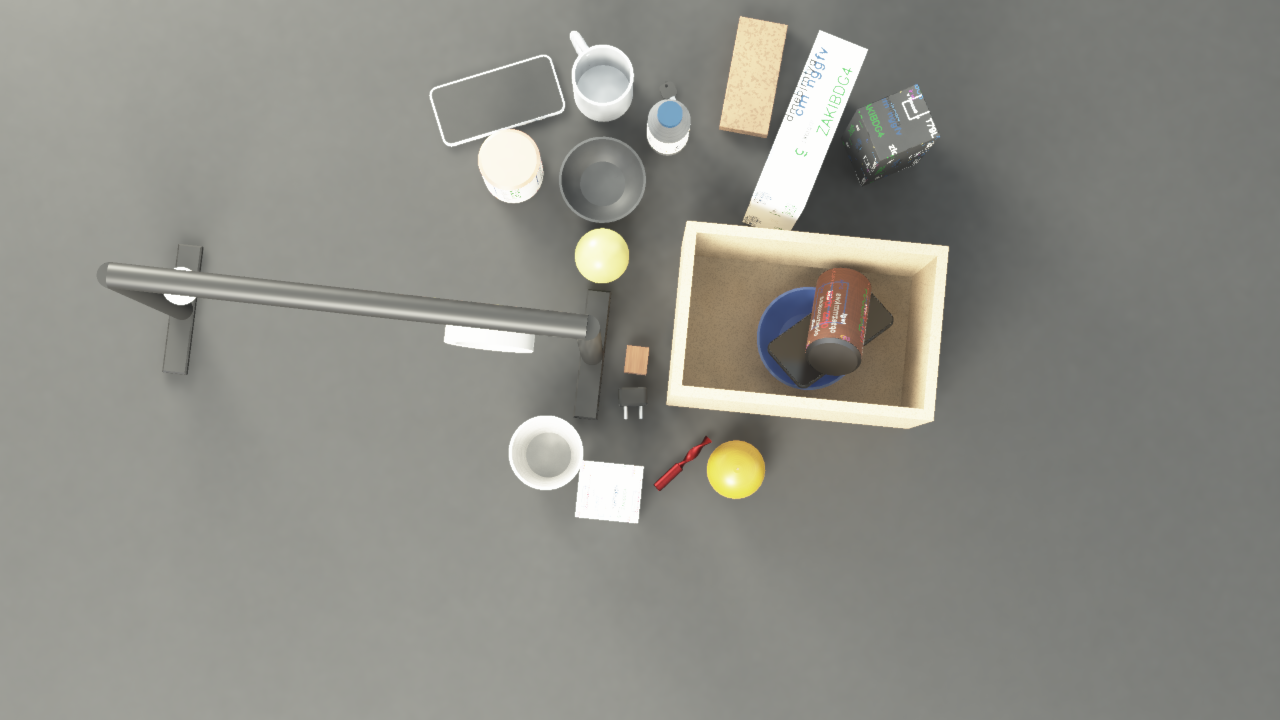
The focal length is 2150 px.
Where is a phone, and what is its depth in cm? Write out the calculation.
Position in the image: (497, 100)
Endpoints: (437, 118), (558, 82)
Span in the image = √((558 − 437)² + (118 − 82)²) = 126 px
True span ≈ 15.7 cm
Distance = focal length × true span ÷ span in the image = 2150 × 15.7 ÷ 126 = 267.9 cm
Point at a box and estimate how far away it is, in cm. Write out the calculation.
Position in the image: (753, 77)
Endpoints: (742, 133), (763, 21)
Span in the image = √((763 − 742)² + (133 − 21)²) = 114 px
True span ≈ 14.3 cm
Distance = focal length × true span ÷ span in the image = 2150 × 14.3 ÷ 114 = 269.7 cm
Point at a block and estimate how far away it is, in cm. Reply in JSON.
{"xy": [636, 360], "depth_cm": 264.3}
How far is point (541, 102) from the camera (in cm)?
267.8
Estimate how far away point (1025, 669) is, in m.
2.64
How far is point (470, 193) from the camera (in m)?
2.68
